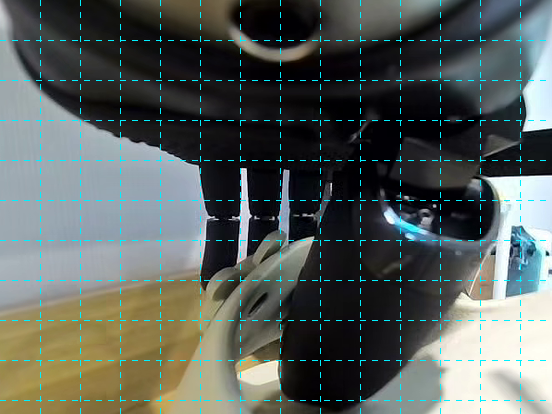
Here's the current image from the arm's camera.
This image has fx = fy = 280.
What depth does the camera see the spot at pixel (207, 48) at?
50 mm

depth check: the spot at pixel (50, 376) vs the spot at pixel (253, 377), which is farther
the spot at pixel (50, 376)

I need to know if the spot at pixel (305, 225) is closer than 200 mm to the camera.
yes

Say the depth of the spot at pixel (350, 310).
63 mm

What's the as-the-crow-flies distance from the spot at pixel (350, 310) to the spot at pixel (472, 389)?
81 mm

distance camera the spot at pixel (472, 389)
98 mm

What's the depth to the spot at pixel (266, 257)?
117 mm

